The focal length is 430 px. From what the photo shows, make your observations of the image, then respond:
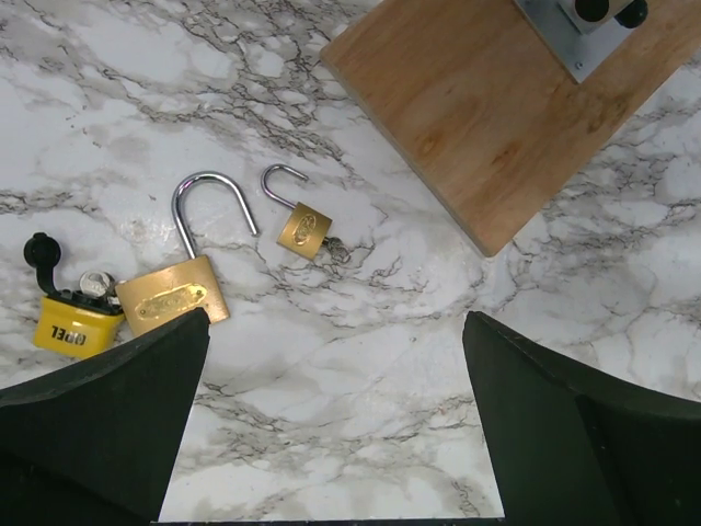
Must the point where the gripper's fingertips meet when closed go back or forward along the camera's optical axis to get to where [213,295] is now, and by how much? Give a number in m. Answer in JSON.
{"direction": "forward", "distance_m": 0.165}

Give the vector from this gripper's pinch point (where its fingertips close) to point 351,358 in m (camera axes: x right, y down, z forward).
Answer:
(0.004, 0.055, 0.199)

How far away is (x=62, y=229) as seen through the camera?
0.305 metres

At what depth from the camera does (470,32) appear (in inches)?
14.41

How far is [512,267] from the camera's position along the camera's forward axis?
0.383m

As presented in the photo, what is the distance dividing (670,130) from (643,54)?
81 millimetres

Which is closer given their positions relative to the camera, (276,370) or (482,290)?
(276,370)

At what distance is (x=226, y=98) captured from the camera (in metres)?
0.333

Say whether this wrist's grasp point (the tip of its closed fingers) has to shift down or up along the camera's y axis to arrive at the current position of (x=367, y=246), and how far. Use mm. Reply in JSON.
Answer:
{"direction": "up", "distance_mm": 37}

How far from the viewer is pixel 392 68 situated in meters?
0.349

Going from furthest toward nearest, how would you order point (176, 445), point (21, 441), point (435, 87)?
point (435, 87) → point (176, 445) → point (21, 441)

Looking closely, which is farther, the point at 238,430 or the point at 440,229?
the point at 440,229

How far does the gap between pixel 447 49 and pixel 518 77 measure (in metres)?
0.069

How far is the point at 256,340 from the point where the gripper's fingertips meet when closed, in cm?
19.9

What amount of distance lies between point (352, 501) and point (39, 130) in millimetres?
366

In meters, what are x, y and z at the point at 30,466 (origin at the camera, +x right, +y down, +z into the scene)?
(-0.051, 0.031, 0.067)

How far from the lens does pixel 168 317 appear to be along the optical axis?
0.303 metres

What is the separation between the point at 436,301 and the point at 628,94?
0.272 metres

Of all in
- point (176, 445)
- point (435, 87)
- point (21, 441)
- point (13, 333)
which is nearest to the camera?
point (21, 441)

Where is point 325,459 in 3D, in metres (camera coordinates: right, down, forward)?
(-0.022, 0.153, 0.341)

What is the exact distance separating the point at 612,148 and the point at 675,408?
0.418m

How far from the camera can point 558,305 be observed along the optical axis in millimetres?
392

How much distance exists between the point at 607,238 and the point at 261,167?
326 millimetres

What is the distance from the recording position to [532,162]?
376mm

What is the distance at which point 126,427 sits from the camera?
0.096 m

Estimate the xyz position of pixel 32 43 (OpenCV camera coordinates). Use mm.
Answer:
(-230, -161, 304)
